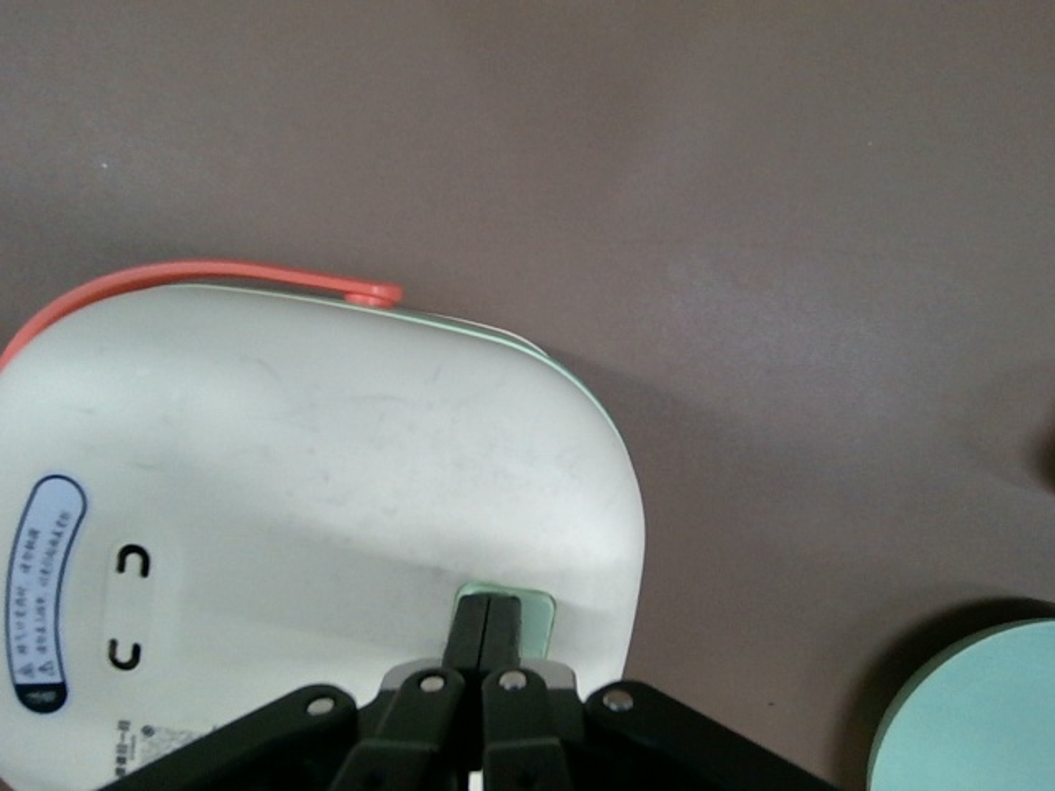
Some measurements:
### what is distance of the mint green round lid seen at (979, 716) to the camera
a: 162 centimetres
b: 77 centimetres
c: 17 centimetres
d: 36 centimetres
d

